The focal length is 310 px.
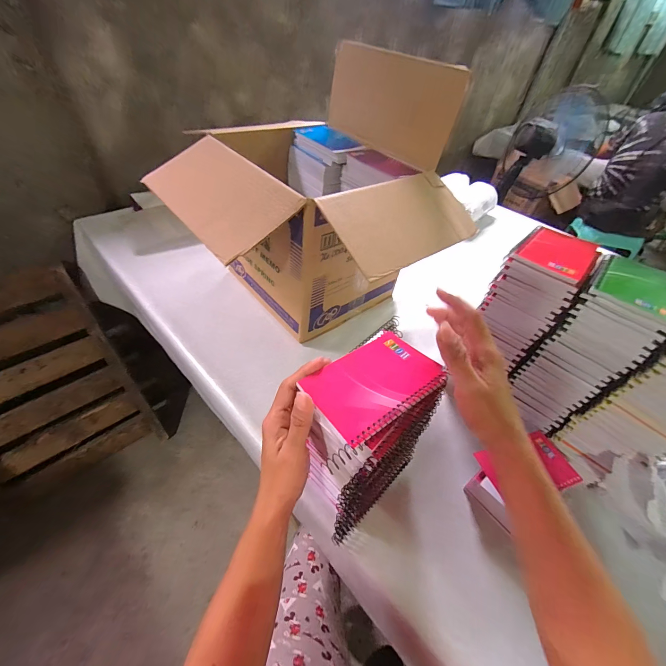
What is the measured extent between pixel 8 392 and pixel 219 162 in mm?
980

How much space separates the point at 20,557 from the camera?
97.5 cm

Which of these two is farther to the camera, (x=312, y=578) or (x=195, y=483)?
(x=195, y=483)

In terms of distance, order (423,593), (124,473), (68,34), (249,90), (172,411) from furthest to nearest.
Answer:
(172,411) → (124,473) → (249,90) → (68,34) → (423,593)

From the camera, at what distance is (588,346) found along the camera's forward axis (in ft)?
1.321

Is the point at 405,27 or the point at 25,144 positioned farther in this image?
the point at 405,27

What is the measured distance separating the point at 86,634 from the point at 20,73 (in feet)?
4.660

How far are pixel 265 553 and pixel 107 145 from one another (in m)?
1.092

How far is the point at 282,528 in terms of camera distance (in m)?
0.294

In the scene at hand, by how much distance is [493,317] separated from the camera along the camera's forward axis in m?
0.472

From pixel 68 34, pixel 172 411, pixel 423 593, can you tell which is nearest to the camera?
pixel 423 593

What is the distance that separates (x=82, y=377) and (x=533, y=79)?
3.029 metres

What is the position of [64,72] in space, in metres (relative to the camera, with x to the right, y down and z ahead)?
(-0.634, -0.616, 0.739)

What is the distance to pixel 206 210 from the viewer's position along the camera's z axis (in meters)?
0.448

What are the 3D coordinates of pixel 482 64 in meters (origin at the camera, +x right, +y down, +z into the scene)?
(0.807, -1.449, 1.690)

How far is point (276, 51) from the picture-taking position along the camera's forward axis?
1.029m

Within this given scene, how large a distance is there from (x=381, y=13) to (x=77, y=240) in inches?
52.40

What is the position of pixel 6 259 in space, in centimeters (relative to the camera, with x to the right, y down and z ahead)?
(-87.8, -19.8, 84.3)

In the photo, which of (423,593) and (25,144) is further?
(25,144)

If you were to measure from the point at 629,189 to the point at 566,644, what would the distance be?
6.393ft

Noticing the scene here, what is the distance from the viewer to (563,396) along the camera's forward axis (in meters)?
0.453

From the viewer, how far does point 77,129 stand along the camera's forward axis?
81.5 cm

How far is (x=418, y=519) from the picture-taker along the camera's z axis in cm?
43.6
